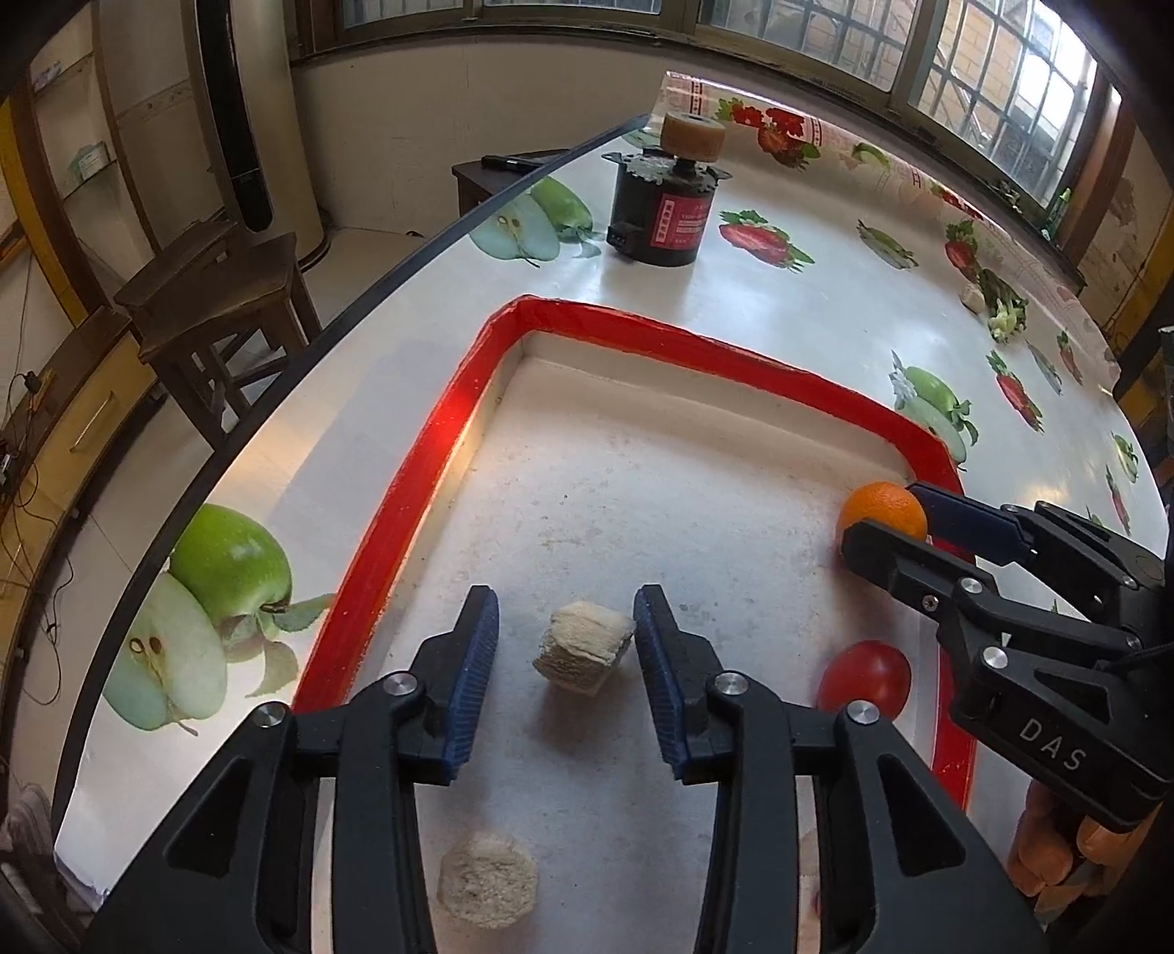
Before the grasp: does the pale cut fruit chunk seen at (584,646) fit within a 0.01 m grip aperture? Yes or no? no
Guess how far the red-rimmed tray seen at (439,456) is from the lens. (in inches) around 5.4 in
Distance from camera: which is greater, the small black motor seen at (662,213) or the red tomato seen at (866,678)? the small black motor
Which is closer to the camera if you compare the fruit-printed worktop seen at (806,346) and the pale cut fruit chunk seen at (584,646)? the pale cut fruit chunk
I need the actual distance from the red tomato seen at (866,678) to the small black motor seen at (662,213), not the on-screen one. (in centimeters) around 23.4 cm
